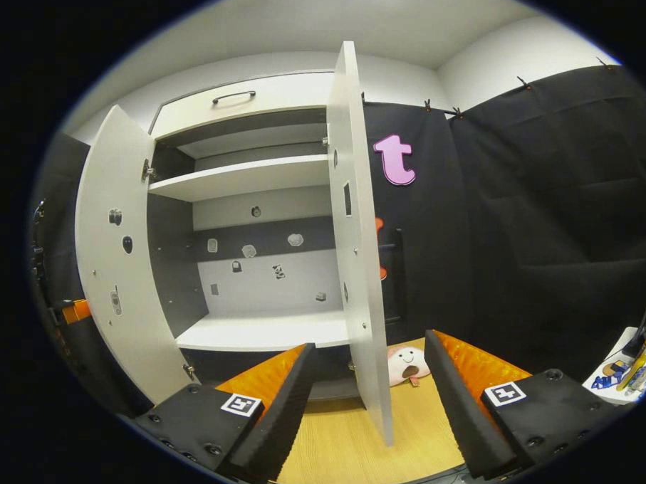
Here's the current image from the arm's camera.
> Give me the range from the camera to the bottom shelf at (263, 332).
Its depth is about 60.5 centimetres.
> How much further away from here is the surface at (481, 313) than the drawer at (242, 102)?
Around 57.8 centimetres deeper.
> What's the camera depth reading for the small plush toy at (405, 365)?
Somewhere near 66.9 centimetres.
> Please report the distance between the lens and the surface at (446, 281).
It's roughly 106.6 centimetres from the lens.
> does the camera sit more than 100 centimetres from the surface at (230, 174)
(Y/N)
N
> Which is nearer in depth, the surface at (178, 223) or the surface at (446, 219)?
The surface at (178, 223) is the nearer one.
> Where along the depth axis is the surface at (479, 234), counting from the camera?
The camera is 103.2 centimetres from the surface at (479, 234).
